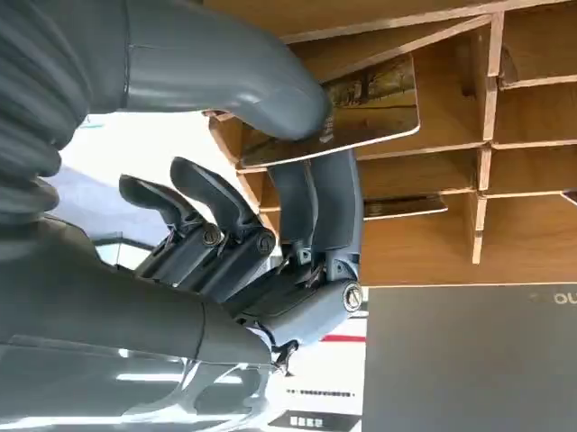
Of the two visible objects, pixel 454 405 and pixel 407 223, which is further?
pixel 454 405

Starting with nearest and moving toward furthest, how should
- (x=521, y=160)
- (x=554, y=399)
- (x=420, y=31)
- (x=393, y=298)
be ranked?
(x=420, y=31), (x=521, y=160), (x=554, y=399), (x=393, y=298)

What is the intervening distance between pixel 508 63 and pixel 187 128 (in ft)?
0.861

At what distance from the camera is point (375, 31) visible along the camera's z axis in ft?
0.393

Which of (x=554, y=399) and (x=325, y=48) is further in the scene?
(x=554, y=399)

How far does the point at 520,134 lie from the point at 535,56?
0.029m

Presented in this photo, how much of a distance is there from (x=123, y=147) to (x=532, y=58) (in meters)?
0.343

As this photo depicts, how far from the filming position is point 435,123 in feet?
0.500

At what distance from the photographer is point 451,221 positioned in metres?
0.211

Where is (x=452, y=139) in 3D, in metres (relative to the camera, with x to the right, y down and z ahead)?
(0.064, -0.030, 0.147)

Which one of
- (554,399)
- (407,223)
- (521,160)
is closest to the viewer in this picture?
(521,160)

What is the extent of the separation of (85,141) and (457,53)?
32.6 centimetres

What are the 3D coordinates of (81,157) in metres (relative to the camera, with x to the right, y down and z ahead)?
(-0.200, -0.058, 0.399)

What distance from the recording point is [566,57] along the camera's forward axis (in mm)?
120

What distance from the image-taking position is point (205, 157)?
0.389m

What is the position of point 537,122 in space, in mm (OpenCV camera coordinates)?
(95, -36, 140)

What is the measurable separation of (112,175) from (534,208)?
40.6 centimetres

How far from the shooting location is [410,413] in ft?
1.060

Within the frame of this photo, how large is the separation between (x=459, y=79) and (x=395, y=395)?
0.927 ft

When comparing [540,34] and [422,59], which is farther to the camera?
[422,59]

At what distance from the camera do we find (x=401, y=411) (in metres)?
0.327

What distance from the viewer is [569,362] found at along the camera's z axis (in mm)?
293

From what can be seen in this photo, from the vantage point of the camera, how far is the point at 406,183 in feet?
0.559
